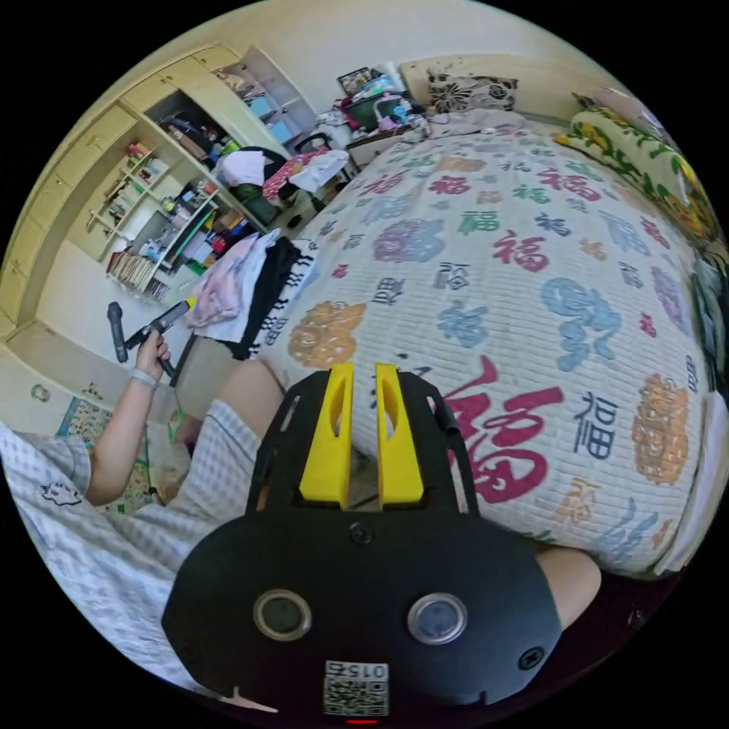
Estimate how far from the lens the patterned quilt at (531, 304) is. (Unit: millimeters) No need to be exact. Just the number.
241
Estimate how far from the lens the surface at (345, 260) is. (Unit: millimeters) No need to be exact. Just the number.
465
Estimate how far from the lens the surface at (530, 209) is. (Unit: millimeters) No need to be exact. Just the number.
285
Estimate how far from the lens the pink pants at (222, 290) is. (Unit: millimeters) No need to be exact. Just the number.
426
